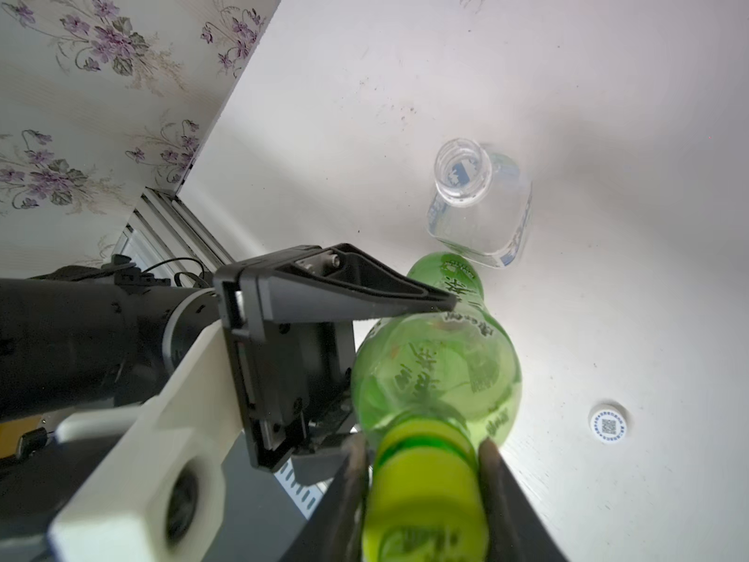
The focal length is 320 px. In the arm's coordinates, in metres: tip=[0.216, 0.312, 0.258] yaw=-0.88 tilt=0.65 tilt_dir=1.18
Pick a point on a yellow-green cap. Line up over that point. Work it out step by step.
Yellow-green cap: pixel (424, 518)
Where the gripper would land: (419, 458)
Gap right in the picture ≈ 0.010 m
Gap up in the picture ≈ 0.000 m
Picture right, in the arm's axes = (cos(yaw), sin(yaw)) = (cos(-0.88), sin(-0.88)) = (0.637, -0.771)
Picture up, in the arm's axes = (-sin(yaw), cos(yaw)) = (0.771, 0.637)
Move = gap right × picture right + gap up × picture up = 0.010 × (0.637, -0.771) + 0.000 × (0.771, 0.637) = (0.006, -0.008) m
Target = tip + move = (0.216, 0.312) + (0.006, -0.008) = (0.222, 0.304) m
Distance to move = √(0.006² + (-0.008)²) = 0.010 m
Already lined up (within 0.02 m)? 0.010 < 0.02, so yes
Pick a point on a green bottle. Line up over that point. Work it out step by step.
Green bottle: pixel (436, 366)
Where the gripper would land: (419, 458)
Gap right in the picture ≈ 0.001 m
Gap up in the picture ≈ 0.023 m
Picture right, in the arm's axes = (cos(yaw), sin(yaw)) = (cos(-0.88), sin(-0.88)) = (0.637, -0.771)
Picture up, in the arm's axes = (-sin(yaw), cos(yaw)) = (0.771, 0.637)
Move = gap right × picture right + gap up × picture up = 0.001 × (0.637, -0.771) + 0.023 × (0.771, 0.637) = (0.018, 0.014) m
Target = tip + move = (0.216, 0.312) + (0.018, 0.014) = (0.234, 0.326) m
Distance to move = √(0.018² + 0.014²) = 0.023 m
Already lined up (within 0.02 m)? 0.023 ≥ 0.02, so no
